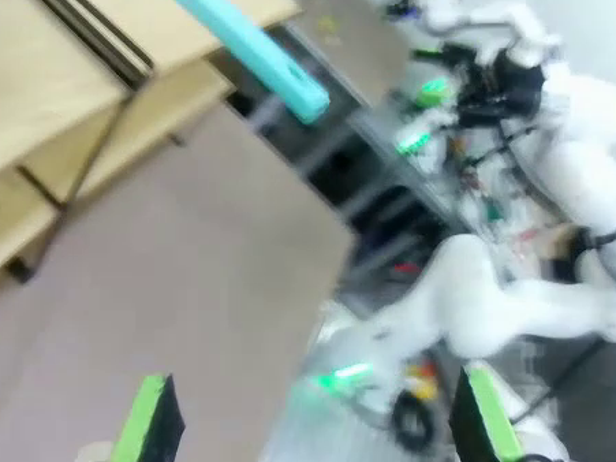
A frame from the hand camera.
Q1. how far away is the surface at (40, 453) from the surface at (385, 421)
A1. 80.4 cm

Q2. camera to the surface at (189, 401) distance pls
A2. 63.9 cm

Q3. Compute the depth of the surface at (235, 443) in camera coordinates.
A3. 65.4 cm

Q4. How far off is the surface at (221, 256) from whoever took this picture?
A4. 82.0 cm

Q5. Guess how far the surface at (385, 421) is from the lens.
A5. 107.9 cm

Q6. Can you tell if the surface at (40, 453) is more than 20 cm away from the camera?
A6. Yes

Q7. Tell me the distance between the surface at (376, 56) and the surface at (189, 401).
A7. 195.8 cm

Q8. Can you see whether the surface at (157, 105) or the surface at (376, 56) is farther from the camera?
A8. The surface at (376, 56)

